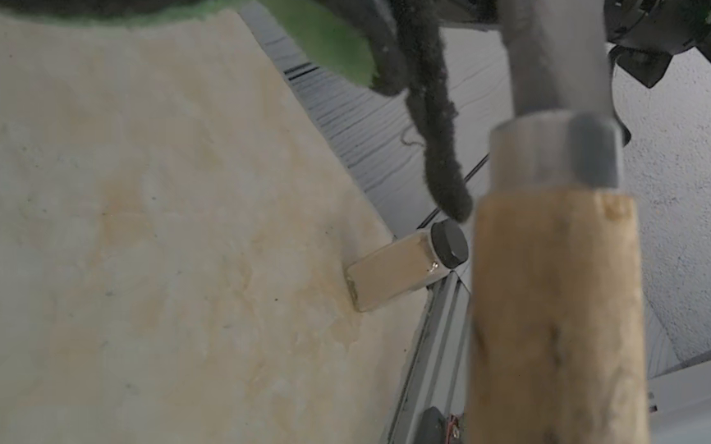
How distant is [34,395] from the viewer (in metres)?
0.319

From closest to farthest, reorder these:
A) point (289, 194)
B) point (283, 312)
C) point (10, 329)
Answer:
point (10, 329)
point (283, 312)
point (289, 194)

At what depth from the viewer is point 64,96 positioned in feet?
1.295

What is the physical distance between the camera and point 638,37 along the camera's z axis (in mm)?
210

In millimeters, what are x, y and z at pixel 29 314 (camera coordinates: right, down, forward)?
(-144, 38, 331)

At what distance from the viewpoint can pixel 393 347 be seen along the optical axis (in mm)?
567

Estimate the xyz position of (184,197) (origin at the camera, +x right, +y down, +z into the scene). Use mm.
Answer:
(-107, -18, 434)

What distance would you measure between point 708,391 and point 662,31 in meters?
0.228

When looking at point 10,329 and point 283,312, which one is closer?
point 10,329

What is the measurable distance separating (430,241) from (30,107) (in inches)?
10.97

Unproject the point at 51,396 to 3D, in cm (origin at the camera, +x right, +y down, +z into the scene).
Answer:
(-13.1, 7.3, 32.4)

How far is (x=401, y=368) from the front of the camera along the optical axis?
0.565 meters

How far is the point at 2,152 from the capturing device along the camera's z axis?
0.352m

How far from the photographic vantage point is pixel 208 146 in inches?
18.54

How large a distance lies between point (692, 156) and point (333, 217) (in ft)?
1.328

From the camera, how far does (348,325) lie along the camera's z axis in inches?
20.51

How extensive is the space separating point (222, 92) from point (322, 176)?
0.393 feet

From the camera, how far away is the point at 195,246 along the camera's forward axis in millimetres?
425

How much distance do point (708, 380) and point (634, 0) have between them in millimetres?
248

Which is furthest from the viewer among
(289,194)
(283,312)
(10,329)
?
(289,194)

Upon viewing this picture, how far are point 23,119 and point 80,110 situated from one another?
3.5 cm
